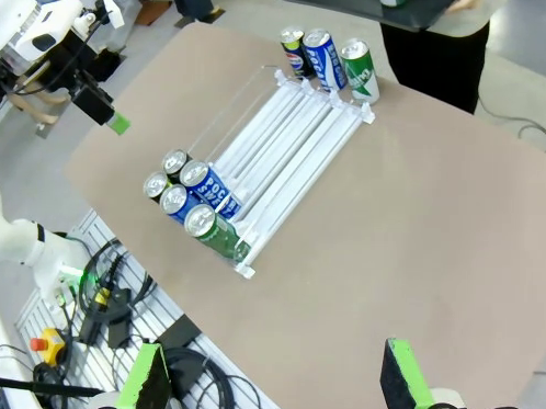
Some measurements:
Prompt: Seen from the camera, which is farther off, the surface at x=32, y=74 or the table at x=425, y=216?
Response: The table at x=425, y=216.

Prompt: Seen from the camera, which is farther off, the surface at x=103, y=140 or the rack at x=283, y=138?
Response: The surface at x=103, y=140.

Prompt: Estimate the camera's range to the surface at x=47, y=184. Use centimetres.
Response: ~263.8 centimetres.

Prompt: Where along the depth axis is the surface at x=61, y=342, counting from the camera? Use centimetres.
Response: ~92.2 centimetres.

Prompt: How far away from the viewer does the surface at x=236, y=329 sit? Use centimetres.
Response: ~64.8 centimetres.

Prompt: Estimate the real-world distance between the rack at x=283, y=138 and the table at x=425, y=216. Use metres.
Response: ~0.317 metres.

